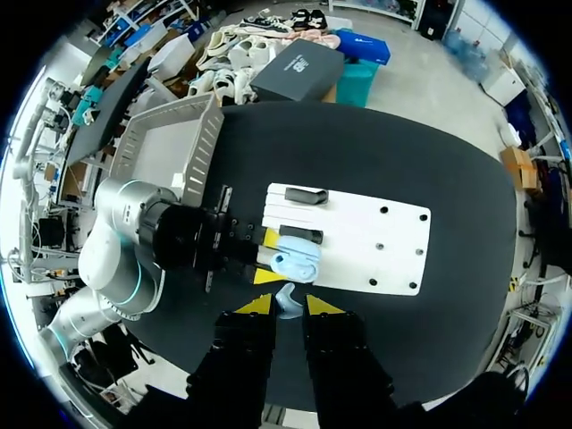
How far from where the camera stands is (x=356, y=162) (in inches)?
12.16

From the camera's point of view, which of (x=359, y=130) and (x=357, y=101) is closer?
(x=359, y=130)

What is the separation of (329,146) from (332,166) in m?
0.042

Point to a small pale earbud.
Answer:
(288, 301)

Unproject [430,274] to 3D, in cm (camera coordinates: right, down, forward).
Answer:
(26.2, 9.4, 27.1)

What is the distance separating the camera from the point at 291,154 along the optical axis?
329 mm

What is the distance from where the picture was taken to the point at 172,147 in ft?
1.266

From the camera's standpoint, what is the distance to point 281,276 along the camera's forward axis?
19.8 centimetres

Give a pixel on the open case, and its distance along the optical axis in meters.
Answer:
[295,264], 0.184 meters

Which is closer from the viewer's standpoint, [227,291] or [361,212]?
[361,212]

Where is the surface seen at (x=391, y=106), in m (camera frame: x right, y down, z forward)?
(0.731, -0.853, 1.025)

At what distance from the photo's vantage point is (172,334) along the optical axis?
0.355 metres

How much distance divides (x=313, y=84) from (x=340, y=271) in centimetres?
55.2

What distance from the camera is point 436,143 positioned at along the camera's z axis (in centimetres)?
28.1

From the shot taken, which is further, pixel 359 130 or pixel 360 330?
pixel 359 130

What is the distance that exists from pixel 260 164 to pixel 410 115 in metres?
1.336

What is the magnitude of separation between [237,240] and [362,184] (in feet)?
0.744

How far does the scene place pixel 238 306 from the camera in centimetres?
32.9

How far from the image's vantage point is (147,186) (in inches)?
8.39
